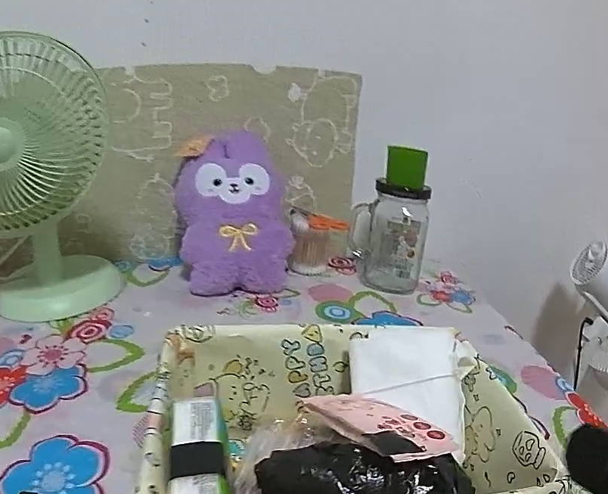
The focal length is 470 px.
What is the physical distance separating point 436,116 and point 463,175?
10.9 centimetres

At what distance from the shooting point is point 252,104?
2.129 ft

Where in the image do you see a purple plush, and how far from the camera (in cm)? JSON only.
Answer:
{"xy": [234, 222], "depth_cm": 56.3}

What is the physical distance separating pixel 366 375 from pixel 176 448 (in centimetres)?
12.9

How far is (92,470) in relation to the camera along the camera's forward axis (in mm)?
274

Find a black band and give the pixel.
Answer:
(200,456)

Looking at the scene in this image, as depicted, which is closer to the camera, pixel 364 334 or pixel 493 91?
pixel 364 334

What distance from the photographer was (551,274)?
86.1 cm

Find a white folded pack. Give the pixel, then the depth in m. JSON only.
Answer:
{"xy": [407, 373], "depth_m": 0.266}

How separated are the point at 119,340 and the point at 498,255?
66.9 cm

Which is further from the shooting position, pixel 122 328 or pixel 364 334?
pixel 122 328

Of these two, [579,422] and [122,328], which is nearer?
[579,422]

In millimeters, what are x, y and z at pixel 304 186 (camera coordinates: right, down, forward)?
(2, -92, 703)

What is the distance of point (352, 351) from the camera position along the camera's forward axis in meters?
0.284

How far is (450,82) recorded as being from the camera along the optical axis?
0.698 m

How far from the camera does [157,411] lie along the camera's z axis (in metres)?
0.201

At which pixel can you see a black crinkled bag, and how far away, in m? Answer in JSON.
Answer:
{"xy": [355, 479], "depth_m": 0.184}

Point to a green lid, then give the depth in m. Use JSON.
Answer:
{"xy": [407, 168], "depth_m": 0.579}

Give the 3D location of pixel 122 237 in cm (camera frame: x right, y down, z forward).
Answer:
(-26.8, -2.3, 66.0)

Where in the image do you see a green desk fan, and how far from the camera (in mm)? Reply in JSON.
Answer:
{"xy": [14, 176], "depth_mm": 387}

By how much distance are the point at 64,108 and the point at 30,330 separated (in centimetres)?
25.0

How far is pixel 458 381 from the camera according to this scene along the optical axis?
268 millimetres

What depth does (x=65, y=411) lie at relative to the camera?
331mm
